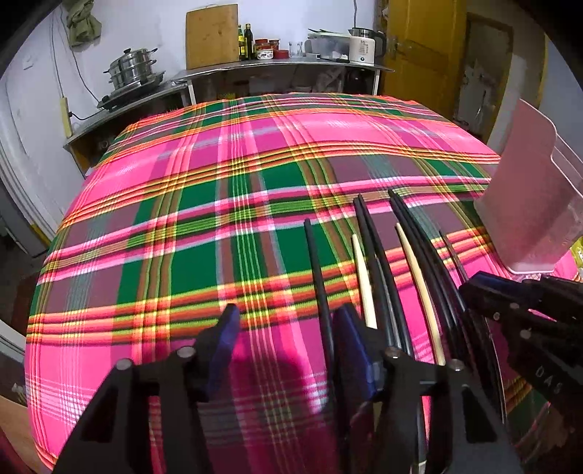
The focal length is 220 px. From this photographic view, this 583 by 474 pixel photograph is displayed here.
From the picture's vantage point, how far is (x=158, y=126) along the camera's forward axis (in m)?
0.32

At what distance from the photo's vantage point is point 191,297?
128mm

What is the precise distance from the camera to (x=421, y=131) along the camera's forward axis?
28.6 cm

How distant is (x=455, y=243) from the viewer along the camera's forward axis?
5.85 inches

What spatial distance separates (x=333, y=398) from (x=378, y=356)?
42 millimetres

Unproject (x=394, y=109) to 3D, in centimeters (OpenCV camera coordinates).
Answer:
(21.9, -29.2, 35.9)

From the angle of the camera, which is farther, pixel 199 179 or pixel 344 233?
pixel 199 179

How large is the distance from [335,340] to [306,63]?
115.8cm

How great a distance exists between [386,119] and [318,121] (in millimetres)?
139

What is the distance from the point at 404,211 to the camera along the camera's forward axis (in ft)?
0.55

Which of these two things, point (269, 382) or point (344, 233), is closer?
point (269, 382)

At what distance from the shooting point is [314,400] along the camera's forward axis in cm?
9.4

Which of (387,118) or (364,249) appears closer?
(364,249)

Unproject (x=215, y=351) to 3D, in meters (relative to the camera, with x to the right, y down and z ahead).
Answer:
(-0.027, 0.038, 0.076)

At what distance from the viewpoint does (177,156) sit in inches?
9.06

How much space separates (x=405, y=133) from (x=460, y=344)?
294mm

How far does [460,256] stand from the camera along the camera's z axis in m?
0.14

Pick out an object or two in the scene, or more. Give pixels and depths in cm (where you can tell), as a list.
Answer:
- pink holder [528, 204]
- plaid cloth [219, 204]: 17.3 cm
